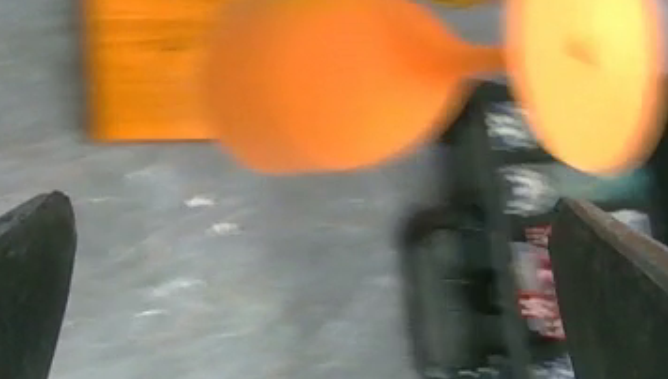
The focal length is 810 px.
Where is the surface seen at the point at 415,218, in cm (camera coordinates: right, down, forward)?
(6.3, 2.1, 63.5)

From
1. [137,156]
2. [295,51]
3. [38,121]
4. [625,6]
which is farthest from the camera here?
[137,156]

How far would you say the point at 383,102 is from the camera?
30.4 cm

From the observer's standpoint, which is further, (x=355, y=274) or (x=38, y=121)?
(x=355, y=274)

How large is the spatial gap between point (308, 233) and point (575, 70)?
359 millimetres

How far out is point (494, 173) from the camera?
2.084 ft

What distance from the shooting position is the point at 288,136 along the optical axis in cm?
32.4

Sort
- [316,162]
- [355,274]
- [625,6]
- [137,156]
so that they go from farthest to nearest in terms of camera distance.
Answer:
[355,274] → [137,156] → [316,162] → [625,6]

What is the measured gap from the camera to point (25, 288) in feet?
0.403

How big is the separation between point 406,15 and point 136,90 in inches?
9.29

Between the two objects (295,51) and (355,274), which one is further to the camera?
(355,274)

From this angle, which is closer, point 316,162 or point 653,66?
point 653,66

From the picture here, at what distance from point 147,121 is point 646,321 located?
0.420 m

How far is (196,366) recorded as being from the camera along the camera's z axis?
1.697 feet

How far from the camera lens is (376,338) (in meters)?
0.612

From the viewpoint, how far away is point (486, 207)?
0.631m

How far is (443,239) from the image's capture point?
0.639 metres

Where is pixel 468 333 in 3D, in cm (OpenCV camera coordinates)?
(10.3, 11.0, 64.1)

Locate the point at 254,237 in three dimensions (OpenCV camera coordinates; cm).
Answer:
(-5.4, 3.1, 55.4)

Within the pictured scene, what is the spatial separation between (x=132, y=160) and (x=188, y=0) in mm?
110

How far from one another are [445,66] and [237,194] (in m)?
0.278

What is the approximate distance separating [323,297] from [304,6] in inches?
12.28

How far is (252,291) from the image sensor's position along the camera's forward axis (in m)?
0.550
